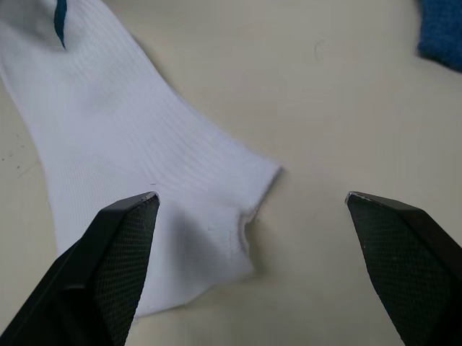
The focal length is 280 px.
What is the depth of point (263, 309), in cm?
10.4
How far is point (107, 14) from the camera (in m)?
0.170
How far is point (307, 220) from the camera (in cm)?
11.7
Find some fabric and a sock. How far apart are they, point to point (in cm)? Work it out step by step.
Fabric: at (440, 45), depth ≈ 14.2 cm
Sock: at (114, 133), depth ≈ 14.8 cm
Offset in the image plane ≈ 17.4 cm
Depth offset = 14.8 - 14.2 = 0.6 cm
Total distance = sqrt(offset in the image plane^2 + depth offset^2) = sqrt(17.4^2 + 0.6^2) = 17.4 cm
